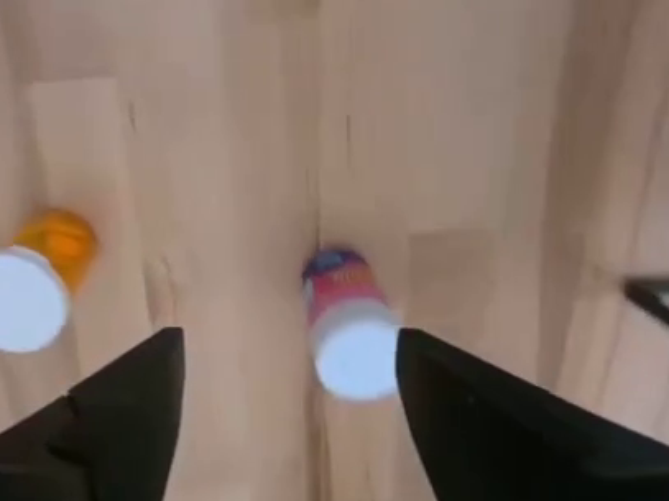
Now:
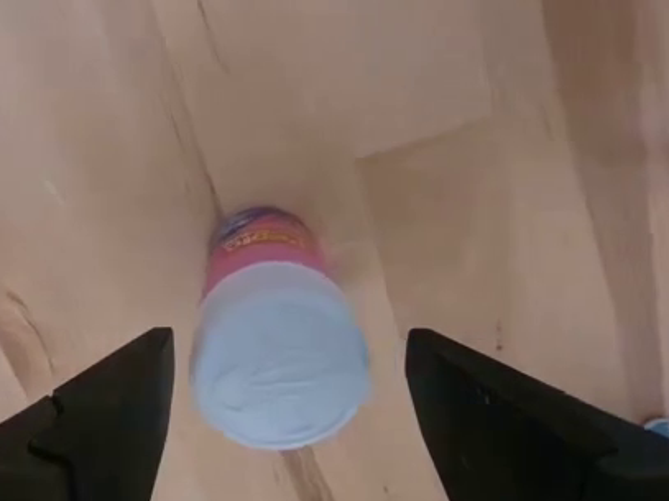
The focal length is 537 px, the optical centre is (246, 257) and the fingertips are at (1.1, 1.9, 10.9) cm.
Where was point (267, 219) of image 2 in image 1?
[352, 259]
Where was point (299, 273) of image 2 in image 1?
[376, 310]
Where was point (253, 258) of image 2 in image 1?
[357, 292]
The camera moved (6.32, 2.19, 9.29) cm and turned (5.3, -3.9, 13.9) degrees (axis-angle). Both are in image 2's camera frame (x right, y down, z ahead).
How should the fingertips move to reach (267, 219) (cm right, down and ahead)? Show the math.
Match in image 1: (352, 259)
Lens distortion: small
Without the rotation = (352, 259) rotated by (-5.3, 3.9, -13.9) degrees = (394, 278)
Parallax in x = 394 - 267 = 127 px
Pixels from centre = 394 - 246 = 148 px
Depth = (focal length * move right - pixels from centre * move ahead) / parallax = (537 * 6.32 - 148 * 9.29) / 127 = (3393.84 - 1374.92) / 127 = 2018.92 / 127 = 15.9 cm
Right of the camera = (x - centre x) * depth / focal length = (267 - 246) * 15.9 / 537 = 0.6 cm
Down from the camera = (y - centre y) * depth / focal length = (219 - 257) * 15.9 / 537 = -1.1 cm
Offset = (right, down, depth) - fingertips = (0.6, -1.1, 15.9) - (1.1, 1.9, 10.9) = (-0.5, -3.0, 5.0) cm
Between the fingers? no
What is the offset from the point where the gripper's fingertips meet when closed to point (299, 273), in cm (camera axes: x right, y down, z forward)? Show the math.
Match in image 1: (376, 310)
Lens distortion: small
Without the rotation = (376, 310) rotated by (-5.3, 3.9, -13.9) degrees = (432, 323)
Parallax in x = 432 - 299 = 133 px
Pixels from centre = 432 - 246 = 186 px
Depth = (focal length * move right - pixels from centre * move ahead) / parallax = (537 * 6.32 - 186 * 9.29) / 133 = (3393.84 - 1727.94) / 133 = 1665.9 / 133 = 12.5 cm
Right of the camera = (x - centre x) * depth / focal length = (299 - 246) * 12.5 / 537 = 1.2 cm
Down from the camera = (y - centre y) * depth / focal length = (273 - 257) * 12.5 / 537 = 0.4 cm
Offset = (right, down, depth) - fingertips = (1.2, 0.4, 12.5) - (1.1, 1.9, 10.9) = (0.1, -1.5, 1.6) cm
Between the fingers? no
